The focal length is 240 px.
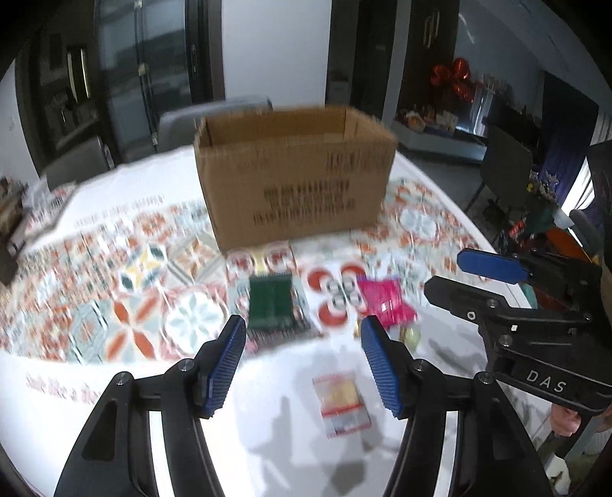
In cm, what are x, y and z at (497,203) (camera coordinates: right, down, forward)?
(171.6, -50.1, 150.8)

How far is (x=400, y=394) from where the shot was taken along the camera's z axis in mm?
61

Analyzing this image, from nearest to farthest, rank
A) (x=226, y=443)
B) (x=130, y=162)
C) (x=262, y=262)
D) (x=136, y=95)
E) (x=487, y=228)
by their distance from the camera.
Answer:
(x=226, y=443)
(x=262, y=262)
(x=136, y=95)
(x=130, y=162)
(x=487, y=228)

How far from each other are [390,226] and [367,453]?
1.063 ft

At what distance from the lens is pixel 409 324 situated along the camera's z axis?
0.798ft

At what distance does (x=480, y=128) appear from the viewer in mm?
2291

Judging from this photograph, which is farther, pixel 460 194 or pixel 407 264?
pixel 460 194

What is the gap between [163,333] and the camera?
0.233 metres

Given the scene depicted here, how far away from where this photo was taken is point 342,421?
0.185 meters

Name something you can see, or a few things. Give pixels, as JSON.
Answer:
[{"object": "table", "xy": [96, 390]}]

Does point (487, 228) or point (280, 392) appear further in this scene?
point (487, 228)

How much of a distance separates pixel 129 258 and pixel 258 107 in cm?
56.2

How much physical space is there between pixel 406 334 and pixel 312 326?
0.106 m

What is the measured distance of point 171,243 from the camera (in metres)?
0.325

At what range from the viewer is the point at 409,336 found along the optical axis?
233 mm

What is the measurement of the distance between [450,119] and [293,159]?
8.903 feet

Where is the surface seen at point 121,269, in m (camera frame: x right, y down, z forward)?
(-0.284, 0.014, 0.288)

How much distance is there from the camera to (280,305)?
0.802ft
